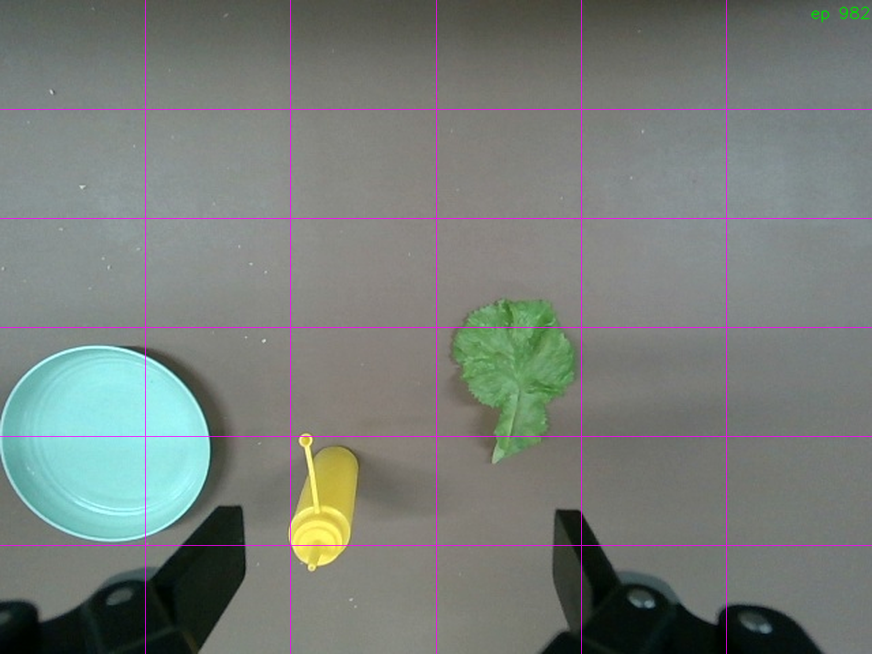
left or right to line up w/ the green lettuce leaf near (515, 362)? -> Right.
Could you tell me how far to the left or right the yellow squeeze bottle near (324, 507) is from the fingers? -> 76 millimetres left.
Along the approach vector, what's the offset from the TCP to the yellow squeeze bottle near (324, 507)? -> 234 millimetres.
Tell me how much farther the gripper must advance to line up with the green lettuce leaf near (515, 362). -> 368 millimetres.
